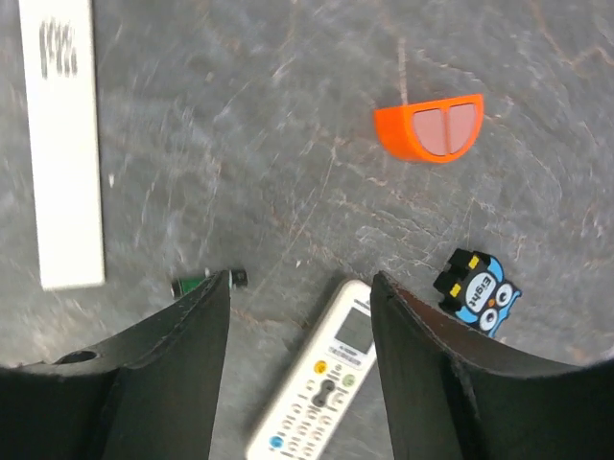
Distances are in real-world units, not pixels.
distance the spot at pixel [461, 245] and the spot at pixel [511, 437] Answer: 28.2 cm
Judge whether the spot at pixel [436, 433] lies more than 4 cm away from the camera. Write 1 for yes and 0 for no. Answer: 1
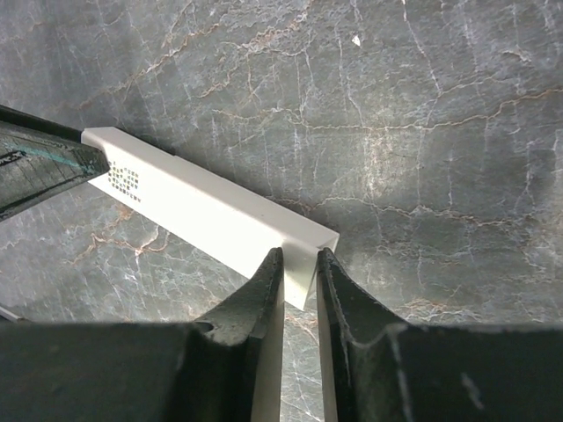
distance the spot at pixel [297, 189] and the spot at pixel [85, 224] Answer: 18.5 cm
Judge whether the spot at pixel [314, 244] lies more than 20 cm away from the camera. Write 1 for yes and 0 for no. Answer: 0
